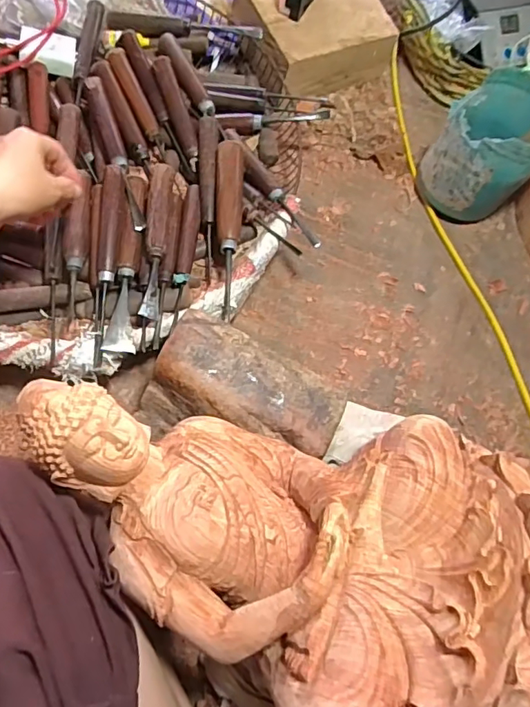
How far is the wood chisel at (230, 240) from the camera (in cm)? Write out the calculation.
Opposite edges: (230, 139), (223, 320)
Actual size ≈ 18.2 cm
Size in pixels = √((230 - 223)² + (320 - 139)²) = 181 px
Focal length ≈ 510 px
Distance from the camera = focal length · actual size / size in pixels = 510 · 18.2 / 181 = 51.3 cm
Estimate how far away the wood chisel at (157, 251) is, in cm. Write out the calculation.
Opposite edges: (163, 163), (149, 321)
Actual size ≈ 15.6 cm
Size in pixels = √((163 - 149)² + (321 - 163)²) = 159 px
Distance from the camera = focal length · actual size / size in pixels = 510 · 15.6 / 159 = 50.0 cm
